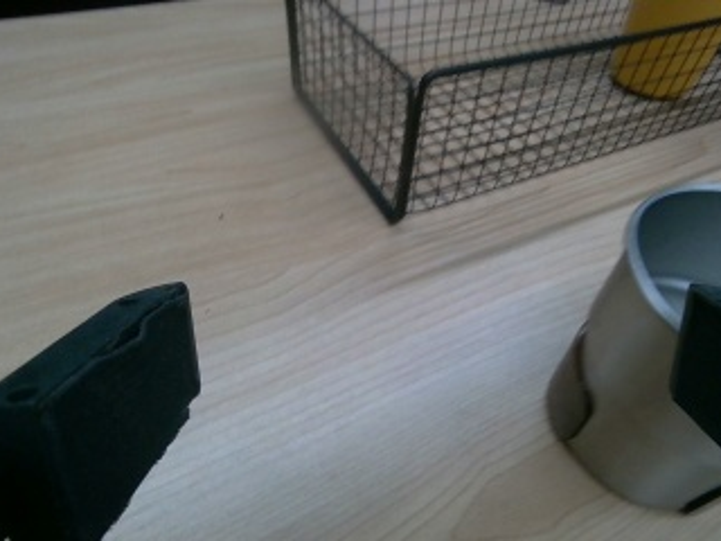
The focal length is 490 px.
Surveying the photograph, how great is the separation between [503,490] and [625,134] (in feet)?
0.837

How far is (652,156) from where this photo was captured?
0.298m

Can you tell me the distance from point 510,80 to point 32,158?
31.3 cm

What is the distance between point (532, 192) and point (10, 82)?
339mm

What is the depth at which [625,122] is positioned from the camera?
322 millimetres

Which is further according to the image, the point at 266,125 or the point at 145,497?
the point at 266,125

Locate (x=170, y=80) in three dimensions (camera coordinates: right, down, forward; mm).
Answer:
(-129, -130, 337)

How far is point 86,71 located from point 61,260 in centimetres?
18.2

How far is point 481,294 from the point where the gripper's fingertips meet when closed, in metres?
0.119

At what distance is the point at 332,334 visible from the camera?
8.15 inches

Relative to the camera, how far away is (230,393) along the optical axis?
0.188m

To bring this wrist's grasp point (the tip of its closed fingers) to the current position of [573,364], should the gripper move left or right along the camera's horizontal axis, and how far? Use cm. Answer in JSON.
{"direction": "right", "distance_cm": 5.8}

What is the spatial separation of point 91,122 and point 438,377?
256mm

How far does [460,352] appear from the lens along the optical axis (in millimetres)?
203

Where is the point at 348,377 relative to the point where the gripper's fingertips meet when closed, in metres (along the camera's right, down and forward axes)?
(-0.021, 0.036, 0.082)

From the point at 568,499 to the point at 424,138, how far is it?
0.213 m

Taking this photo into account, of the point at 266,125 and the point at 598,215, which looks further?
the point at 266,125

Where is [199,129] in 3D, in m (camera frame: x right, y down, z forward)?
(-0.097, -0.086, 0.300)

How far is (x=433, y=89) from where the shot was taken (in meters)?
0.343

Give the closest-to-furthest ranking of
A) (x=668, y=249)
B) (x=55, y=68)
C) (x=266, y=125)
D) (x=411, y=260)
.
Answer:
(x=668, y=249) < (x=411, y=260) < (x=266, y=125) < (x=55, y=68)

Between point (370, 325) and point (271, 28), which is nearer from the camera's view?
point (370, 325)

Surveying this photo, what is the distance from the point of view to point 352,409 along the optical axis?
0.609 feet

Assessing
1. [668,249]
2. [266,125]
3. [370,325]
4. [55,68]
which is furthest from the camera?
[55,68]

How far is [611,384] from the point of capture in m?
0.141

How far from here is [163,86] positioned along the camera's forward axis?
1.086ft

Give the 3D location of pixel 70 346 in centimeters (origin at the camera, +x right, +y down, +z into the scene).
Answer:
(-3.9, 1.0, 6.7)

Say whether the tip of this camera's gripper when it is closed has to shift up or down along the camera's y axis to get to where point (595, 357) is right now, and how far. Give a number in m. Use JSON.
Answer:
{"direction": "down", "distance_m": 0.020}
